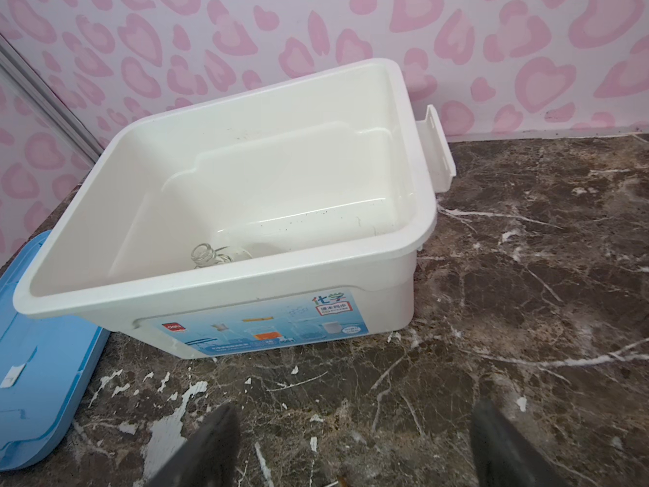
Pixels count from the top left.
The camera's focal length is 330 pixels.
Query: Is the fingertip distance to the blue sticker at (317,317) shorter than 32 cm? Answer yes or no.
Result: Yes
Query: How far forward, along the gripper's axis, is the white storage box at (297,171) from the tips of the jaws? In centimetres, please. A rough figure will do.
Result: 35
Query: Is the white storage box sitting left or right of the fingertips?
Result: left
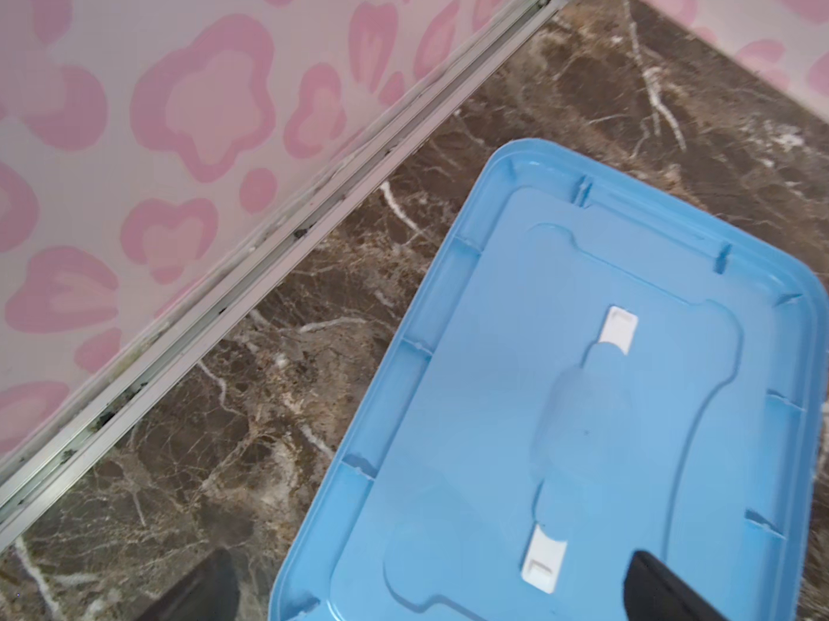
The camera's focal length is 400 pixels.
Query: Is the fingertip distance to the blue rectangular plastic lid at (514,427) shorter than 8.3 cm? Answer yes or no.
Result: No
